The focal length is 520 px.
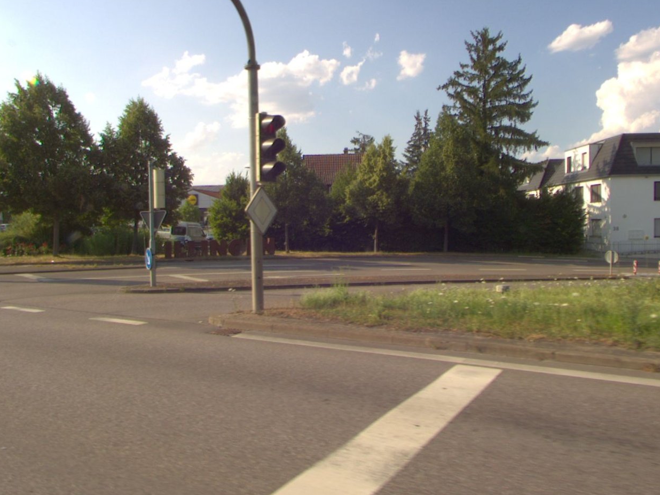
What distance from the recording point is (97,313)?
1021cm

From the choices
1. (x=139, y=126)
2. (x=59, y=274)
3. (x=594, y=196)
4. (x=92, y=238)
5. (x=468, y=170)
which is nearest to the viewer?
(x=59, y=274)

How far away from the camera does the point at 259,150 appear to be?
28.6ft

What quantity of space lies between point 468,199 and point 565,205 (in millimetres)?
9195

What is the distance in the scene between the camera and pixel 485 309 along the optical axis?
29.1ft

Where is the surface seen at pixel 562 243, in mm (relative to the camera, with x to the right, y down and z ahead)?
(17871, -354, 41047)

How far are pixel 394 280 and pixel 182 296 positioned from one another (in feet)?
30.5

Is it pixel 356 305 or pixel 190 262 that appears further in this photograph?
pixel 190 262

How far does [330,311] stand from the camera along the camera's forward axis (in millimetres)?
8742

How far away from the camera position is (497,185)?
1571 inches

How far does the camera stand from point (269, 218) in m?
9.29

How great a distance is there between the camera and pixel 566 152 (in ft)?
174

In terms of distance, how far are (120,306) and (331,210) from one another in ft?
82.4

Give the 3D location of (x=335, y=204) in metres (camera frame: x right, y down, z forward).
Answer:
(0.34, -2.83, 35.40)

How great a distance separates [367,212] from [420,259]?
4.85 metres

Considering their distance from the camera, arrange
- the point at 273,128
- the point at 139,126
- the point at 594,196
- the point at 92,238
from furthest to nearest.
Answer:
the point at 594,196, the point at 92,238, the point at 139,126, the point at 273,128

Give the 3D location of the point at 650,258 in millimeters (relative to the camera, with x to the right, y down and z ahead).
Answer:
(25347, 819, 42321)

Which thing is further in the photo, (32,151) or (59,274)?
(32,151)

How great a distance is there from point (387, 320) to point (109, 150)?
87.8 feet

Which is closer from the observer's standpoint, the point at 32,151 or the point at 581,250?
the point at 32,151

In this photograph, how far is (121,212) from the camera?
1191 inches

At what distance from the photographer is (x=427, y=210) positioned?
37.4 m

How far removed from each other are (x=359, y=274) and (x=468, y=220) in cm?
1679
